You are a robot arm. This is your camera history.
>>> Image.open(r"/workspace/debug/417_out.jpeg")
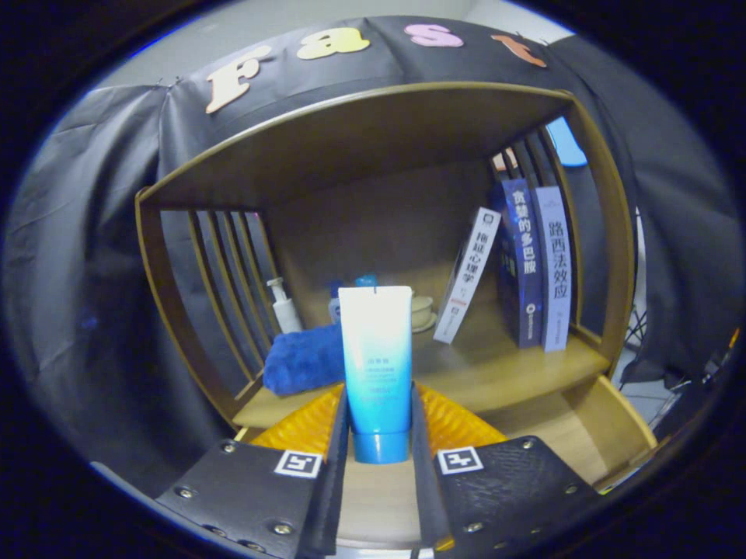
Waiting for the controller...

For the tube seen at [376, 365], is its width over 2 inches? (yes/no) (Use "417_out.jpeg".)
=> no
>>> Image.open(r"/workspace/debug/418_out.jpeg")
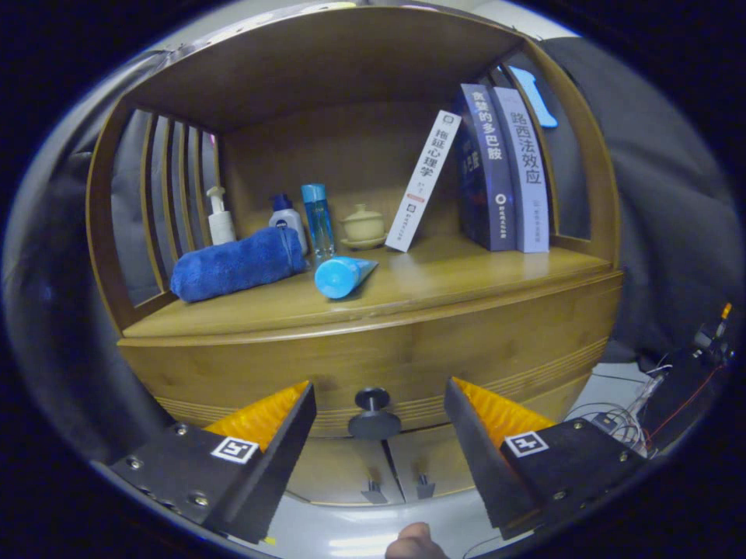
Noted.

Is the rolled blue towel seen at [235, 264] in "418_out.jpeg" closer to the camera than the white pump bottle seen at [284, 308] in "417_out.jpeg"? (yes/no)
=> yes
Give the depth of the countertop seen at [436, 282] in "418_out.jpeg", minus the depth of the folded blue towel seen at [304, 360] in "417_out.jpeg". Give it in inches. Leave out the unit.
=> -5.7
